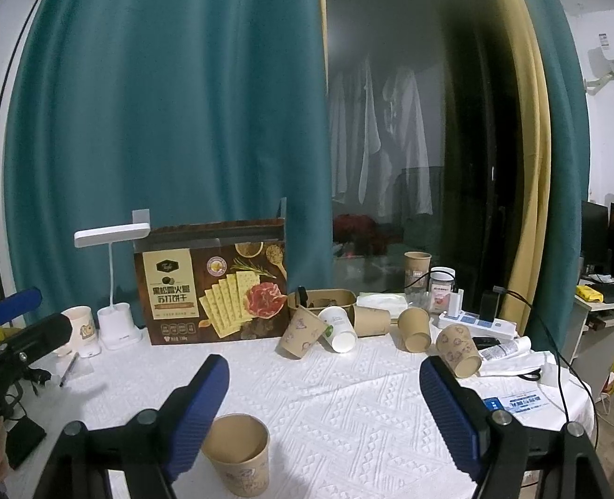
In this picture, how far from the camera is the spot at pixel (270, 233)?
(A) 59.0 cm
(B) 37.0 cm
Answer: A
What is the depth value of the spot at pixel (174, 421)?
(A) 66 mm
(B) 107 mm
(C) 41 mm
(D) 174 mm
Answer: A
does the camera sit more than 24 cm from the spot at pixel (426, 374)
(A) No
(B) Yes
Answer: A
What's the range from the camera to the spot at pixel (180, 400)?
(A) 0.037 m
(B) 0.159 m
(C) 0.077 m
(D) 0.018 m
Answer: C
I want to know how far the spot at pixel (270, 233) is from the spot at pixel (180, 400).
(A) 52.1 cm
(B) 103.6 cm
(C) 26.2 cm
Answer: A
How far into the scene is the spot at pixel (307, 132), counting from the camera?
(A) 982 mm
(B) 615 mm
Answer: B
